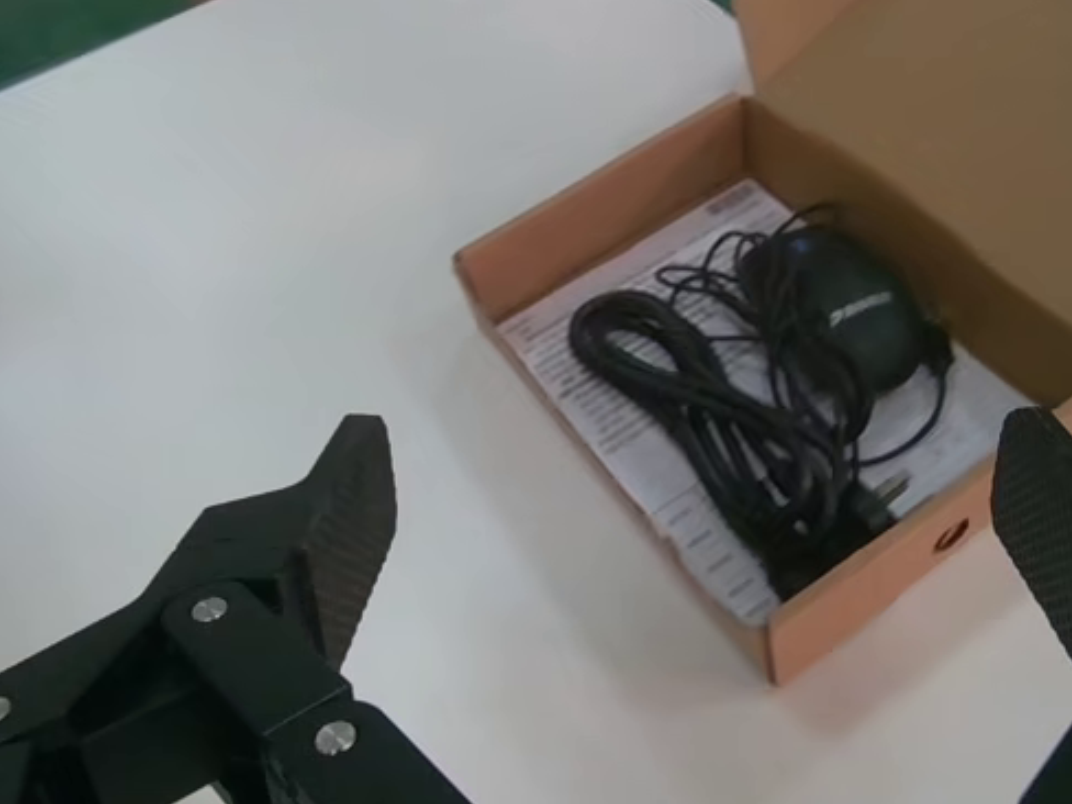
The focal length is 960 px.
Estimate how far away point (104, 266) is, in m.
0.549
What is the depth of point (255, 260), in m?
0.535
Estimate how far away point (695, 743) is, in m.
0.355
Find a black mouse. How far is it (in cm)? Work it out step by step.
Position in the image: (811, 273)
Opposite edges: (765, 242), (920, 361)
Size in pixels = √((920 − 765)² + (361 − 242)²) = 195 px
Actual size ≈ 9.0 cm
Depth = focal length × actual size ÷ size in pixels = 960 × 9.0 ÷ 195 = 44.3 cm
